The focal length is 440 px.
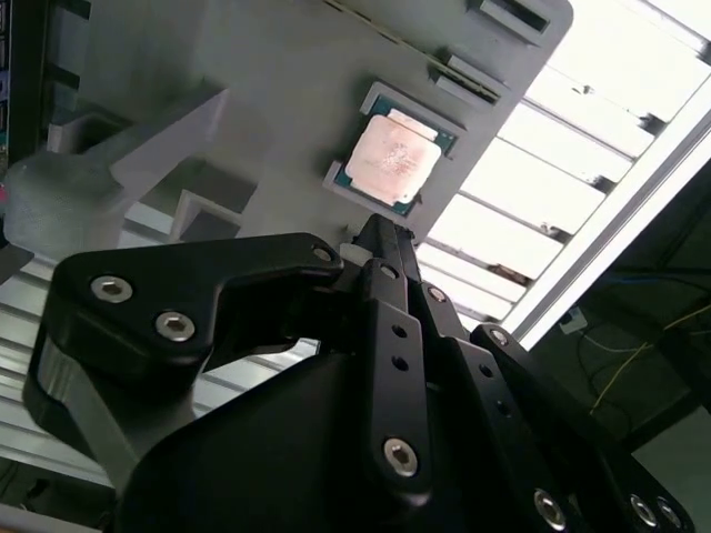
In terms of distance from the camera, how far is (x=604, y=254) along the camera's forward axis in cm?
28.9

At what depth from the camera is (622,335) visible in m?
1.367

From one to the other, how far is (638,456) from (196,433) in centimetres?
202.3

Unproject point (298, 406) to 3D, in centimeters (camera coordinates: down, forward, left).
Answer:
(2.4, 7.3, 0.9)

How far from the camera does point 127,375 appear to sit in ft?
0.218

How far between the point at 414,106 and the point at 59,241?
172 millimetres

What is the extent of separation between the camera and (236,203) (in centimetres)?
24.3

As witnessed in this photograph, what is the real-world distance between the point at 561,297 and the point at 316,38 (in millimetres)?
233

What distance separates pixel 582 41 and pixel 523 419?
0.220 m

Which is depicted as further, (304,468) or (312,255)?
(312,255)

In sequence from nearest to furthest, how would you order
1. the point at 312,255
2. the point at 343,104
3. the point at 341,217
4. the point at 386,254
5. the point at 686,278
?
1. the point at 312,255
2. the point at 386,254
3. the point at 343,104
4. the point at 341,217
5. the point at 686,278

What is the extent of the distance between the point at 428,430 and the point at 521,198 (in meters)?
0.232

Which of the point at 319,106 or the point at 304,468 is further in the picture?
the point at 319,106

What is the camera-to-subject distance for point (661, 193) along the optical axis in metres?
0.264

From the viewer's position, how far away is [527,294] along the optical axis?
310mm

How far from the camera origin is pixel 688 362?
4.109 feet

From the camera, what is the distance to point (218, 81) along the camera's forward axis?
0.236 m

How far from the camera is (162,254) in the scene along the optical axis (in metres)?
0.085

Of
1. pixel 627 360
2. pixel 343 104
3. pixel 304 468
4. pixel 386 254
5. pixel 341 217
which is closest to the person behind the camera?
pixel 304 468

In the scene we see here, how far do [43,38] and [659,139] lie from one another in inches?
13.25

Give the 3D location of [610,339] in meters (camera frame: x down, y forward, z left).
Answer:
(0.236, 1.370, -0.806)

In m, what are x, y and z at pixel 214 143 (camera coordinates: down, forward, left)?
(-0.070, 0.255, 0.081)

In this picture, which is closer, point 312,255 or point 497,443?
point 497,443
